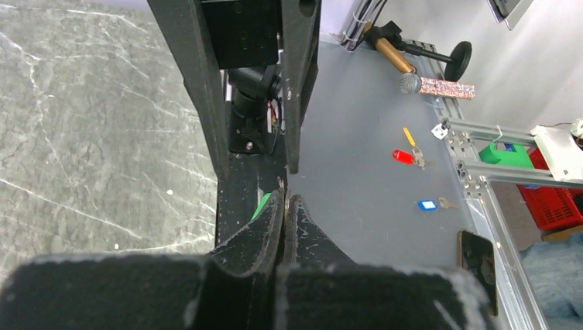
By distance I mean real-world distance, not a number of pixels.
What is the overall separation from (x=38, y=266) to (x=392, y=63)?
34.50 inches

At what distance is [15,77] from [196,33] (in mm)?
594

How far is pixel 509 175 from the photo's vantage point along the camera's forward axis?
744 millimetres

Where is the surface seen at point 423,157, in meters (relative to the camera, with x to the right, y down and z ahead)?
(0.285, -0.016, 0.713)

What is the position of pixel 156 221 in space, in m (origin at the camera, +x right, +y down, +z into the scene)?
(-0.201, 0.084, 0.507)

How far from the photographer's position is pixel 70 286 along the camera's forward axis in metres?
0.035

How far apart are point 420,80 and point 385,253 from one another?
0.426 m

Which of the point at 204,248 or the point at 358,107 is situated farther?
the point at 358,107

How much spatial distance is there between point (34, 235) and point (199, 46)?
0.453 m

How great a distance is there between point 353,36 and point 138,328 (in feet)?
2.857

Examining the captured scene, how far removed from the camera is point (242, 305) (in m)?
0.052

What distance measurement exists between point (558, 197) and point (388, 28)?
155.3 cm

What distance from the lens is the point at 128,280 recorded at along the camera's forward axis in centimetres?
3.5

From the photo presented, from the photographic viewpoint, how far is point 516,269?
0.632m

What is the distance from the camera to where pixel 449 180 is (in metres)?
0.702

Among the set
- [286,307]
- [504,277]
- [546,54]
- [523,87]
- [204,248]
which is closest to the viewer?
[286,307]

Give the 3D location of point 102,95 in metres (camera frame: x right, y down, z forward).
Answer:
(-0.329, -0.121, 0.589)

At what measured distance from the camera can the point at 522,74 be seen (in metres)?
1.281

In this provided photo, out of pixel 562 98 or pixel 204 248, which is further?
pixel 562 98

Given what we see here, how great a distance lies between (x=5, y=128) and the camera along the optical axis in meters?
0.517

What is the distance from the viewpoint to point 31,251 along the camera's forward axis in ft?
1.461

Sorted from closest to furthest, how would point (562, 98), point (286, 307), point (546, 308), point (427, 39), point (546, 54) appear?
point (286, 307) < point (546, 308) < point (427, 39) < point (546, 54) < point (562, 98)

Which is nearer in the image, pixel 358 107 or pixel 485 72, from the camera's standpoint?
pixel 358 107
